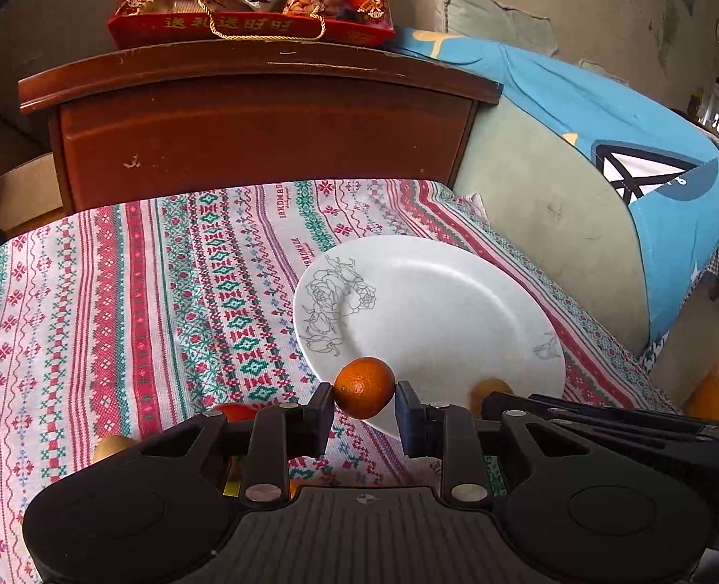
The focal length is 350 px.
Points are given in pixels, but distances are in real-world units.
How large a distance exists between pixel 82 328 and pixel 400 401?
0.22 metres

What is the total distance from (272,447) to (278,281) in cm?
18.9

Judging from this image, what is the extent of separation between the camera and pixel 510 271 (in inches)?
12.73

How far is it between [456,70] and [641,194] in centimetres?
22.8

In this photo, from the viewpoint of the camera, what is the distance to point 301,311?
8.73 inches

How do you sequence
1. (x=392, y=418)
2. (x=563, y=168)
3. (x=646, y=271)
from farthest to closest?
(x=563, y=168) > (x=646, y=271) > (x=392, y=418)

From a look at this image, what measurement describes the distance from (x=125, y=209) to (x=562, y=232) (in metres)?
0.43

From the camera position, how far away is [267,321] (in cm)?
22.6

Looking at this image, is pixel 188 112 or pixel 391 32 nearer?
pixel 188 112

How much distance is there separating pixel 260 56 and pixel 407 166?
21.9 cm

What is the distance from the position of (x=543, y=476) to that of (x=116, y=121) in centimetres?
32.3

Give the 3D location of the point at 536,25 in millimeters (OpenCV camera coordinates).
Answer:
(457, -710, 632)

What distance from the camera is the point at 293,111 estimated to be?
0.916 ft

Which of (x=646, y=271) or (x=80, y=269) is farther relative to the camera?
(x=646, y=271)

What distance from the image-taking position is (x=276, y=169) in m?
0.31

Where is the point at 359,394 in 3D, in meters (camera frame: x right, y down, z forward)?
(0.000, 0.042, 0.140)

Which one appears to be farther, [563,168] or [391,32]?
[391,32]

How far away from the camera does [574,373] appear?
239 millimetres

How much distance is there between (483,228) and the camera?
0.37m

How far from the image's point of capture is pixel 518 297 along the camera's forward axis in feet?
0.93

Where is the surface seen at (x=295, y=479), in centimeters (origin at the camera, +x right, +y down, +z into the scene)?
(-3.2, 9.2, 15.4)

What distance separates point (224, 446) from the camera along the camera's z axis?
0.275 ft

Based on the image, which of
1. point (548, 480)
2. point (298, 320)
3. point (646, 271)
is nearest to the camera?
point (548, 480)
